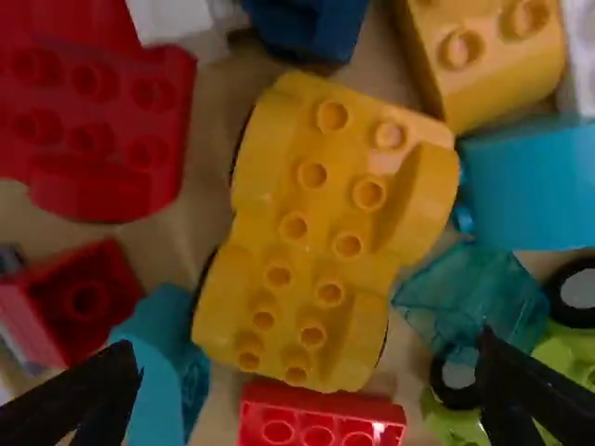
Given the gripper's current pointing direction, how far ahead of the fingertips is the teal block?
2.2 cm
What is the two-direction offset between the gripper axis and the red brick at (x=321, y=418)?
Right 0.6 cm, down 5.7 cm
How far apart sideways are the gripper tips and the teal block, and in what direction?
Right 6.0 cm
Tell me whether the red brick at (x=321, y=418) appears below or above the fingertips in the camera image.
Below
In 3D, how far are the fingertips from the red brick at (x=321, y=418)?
6.2 cm
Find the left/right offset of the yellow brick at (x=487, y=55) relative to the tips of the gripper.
Right 4.6 cm
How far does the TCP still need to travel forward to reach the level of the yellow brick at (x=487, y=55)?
3.1 cm
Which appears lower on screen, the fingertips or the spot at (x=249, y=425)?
The spot at (x=249, y=425)
